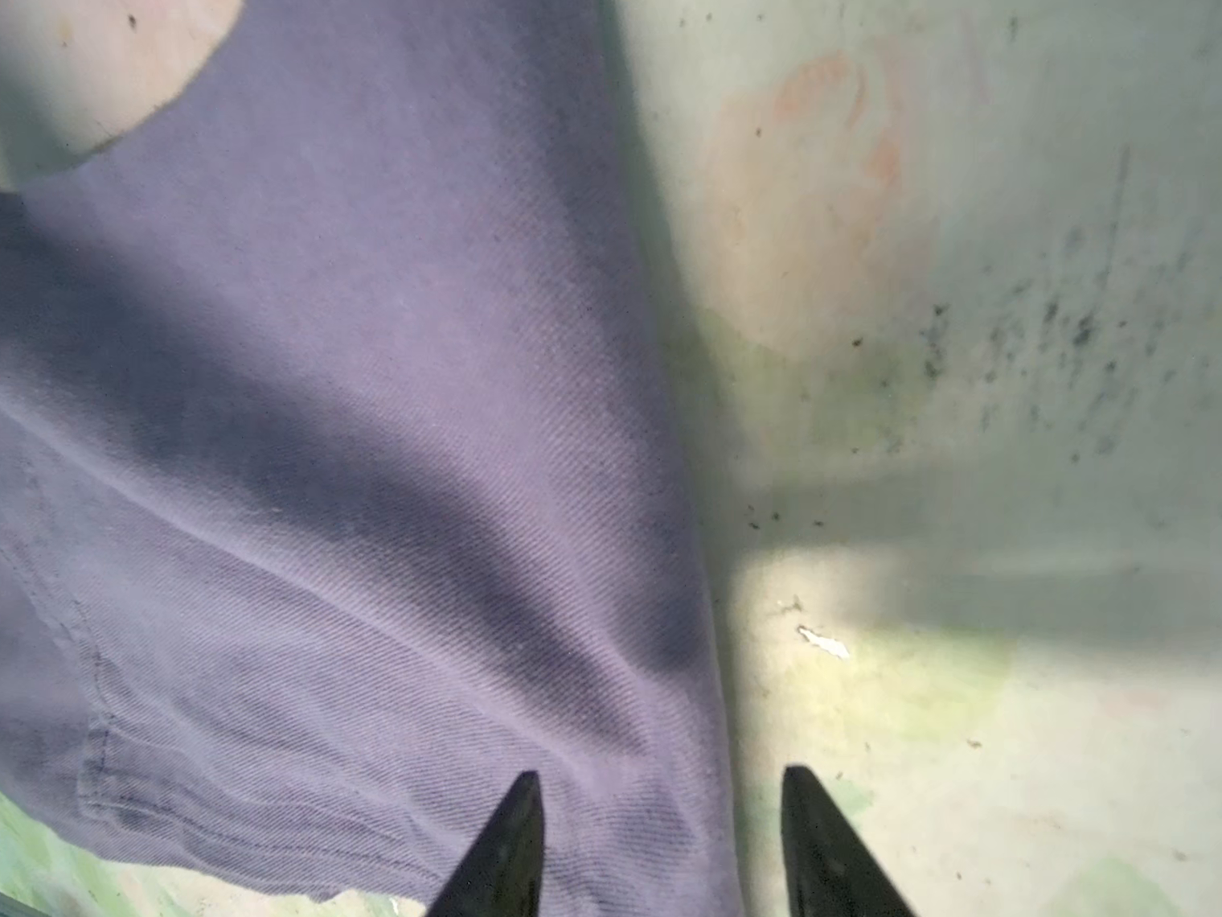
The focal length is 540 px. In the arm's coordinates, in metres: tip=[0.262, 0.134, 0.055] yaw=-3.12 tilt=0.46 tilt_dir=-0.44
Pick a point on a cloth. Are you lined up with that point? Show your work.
Cloth: pixel (287, 570)
Going straight down, the gripper lands at: (716, 665)
Offset right in the image: about -0.092 m
Offset up in the image: about 0.022 m
Image right, in the arm's axes = (cos(yaw), sin(yaw)) = (cos(-3.12), sin(-3.12)) = (-1.000, -0.022)
Image up, in the arm's axes = (-sin(yaw), cos(yaw)) = (0.022, -1.000)
Move = offset right * image right + offset up * image up = -0.092 * (-1.000, -0.022) + 0.022 * (0.022, -1.000) = (0.092, -0.020) m
New position = tip + move = (0.262, 0.134) + (0.092, -0.020) = (0.354, 0.114) m
Length of the move = sqrt(0.092^2 + (-0.020)^2) = 0.094 m
Lined up (within 0.02 m)? 0.094 >= 0.02, so no
